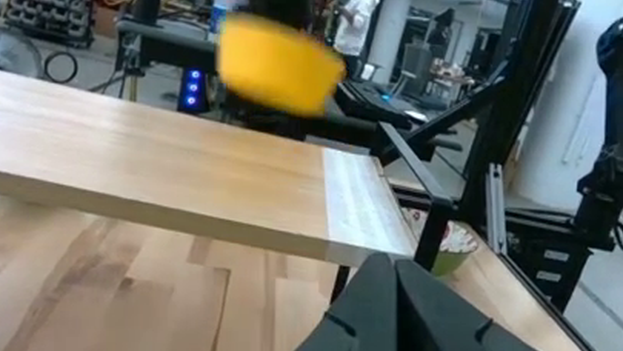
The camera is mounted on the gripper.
Operator: For my depth test, please say which of the spot at pixel <548, 287> and the spot at pixel <574, 113> is the farther object.
Robot: spot at pixel <574, 113>
Operator: How far from the camera would you say the spot at pixel <254, 205> is, in inches? Just the number.
Robot: 11.2
Operator: What's the distance from my viewpoint to the spot at pixel <416, 280>, in inches? Just the number.
Robot: 3.6
Operator: Say the depth of the spot at pixel <128, 148>. (Unit: inches) Just the number.
Robot: 13.0
Operator: Range to the spot at pixel <260, 328>, in inches? Just the number.
Robot: 16.2
Operator: Find the distance between the spot at pixel <19, 265> and the camera. (Unit: inches) Just the number.
Robot: 16.4
